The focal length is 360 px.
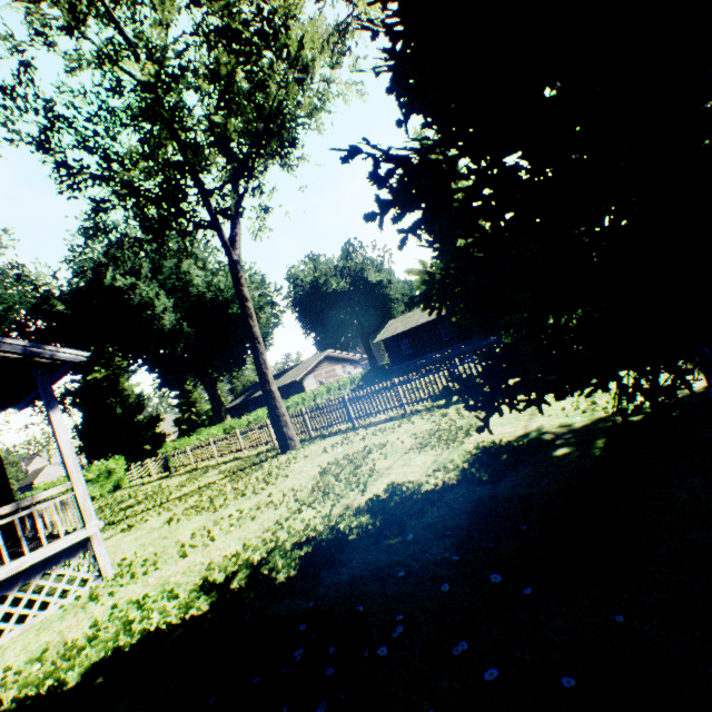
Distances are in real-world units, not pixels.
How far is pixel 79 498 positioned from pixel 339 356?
39512 mm

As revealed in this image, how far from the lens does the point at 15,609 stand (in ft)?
19.8

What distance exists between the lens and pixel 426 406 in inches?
518

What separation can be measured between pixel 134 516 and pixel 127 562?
5856 millimetres

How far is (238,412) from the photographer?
52.3 metres

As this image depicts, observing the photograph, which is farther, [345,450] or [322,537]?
[345,450]

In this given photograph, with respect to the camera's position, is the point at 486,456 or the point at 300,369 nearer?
the point at 486,456

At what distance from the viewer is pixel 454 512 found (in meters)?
4.66

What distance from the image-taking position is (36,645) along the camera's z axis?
5.27m

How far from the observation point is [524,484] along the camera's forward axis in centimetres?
472

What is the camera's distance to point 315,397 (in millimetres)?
35844

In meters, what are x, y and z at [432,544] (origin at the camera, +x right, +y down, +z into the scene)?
(0.88, 2.18, 4.11)

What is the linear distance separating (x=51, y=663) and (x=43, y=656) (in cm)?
27

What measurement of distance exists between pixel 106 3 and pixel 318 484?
51.3 feet

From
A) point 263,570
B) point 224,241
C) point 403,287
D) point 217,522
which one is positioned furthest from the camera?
point 403,287

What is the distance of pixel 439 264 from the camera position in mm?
6242

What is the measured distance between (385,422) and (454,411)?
127 inches

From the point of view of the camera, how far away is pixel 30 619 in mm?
6141

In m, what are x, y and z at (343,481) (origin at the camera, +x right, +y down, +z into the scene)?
(-0.28, 2.76, 7.85)

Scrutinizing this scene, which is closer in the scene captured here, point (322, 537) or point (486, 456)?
point (322, 537)

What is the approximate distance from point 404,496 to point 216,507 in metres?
6.16

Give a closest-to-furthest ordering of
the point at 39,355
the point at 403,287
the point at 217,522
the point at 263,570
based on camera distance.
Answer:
1. the point at 263,570
2. the point at 39,355
3. the point at 217,522
4. the point at 403,287

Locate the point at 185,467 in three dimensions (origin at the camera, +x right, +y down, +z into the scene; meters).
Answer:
(-11.33, 7.41, 23.61)
